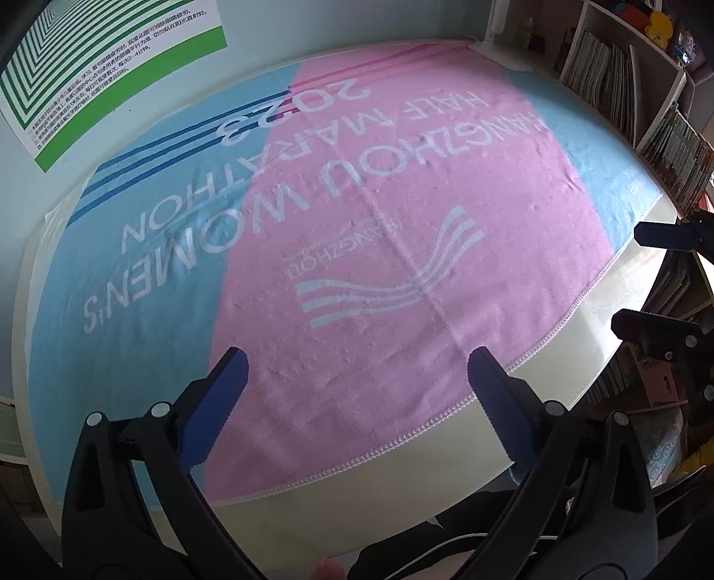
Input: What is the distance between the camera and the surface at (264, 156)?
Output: 275 mm
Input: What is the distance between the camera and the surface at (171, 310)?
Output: 203 mm
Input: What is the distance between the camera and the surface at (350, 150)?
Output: 272 mm
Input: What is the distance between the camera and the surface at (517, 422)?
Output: 67 mm
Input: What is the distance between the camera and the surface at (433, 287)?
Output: 206 mm
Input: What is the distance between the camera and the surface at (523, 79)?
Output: 387 mm
